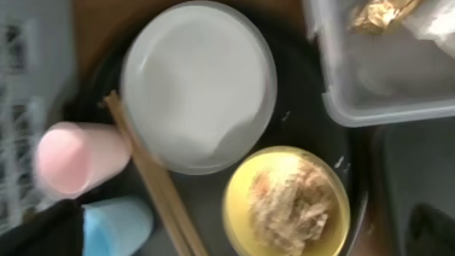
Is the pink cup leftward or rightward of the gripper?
left

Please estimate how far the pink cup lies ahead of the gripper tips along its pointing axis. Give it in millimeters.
276

